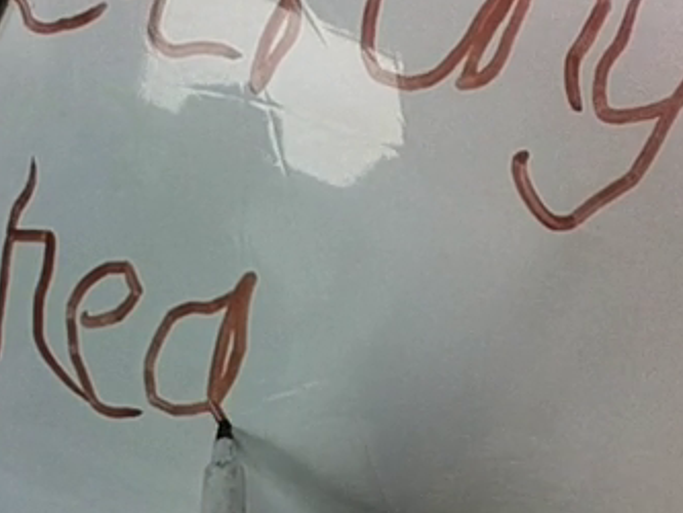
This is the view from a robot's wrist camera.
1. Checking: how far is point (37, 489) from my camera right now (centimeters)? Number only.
15.3
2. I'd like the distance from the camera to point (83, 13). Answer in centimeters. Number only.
12.7
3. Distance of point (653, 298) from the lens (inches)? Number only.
4.8
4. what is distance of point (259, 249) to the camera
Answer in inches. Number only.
5.2
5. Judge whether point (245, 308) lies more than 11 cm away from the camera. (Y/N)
Y
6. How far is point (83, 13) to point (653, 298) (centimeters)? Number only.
12.0
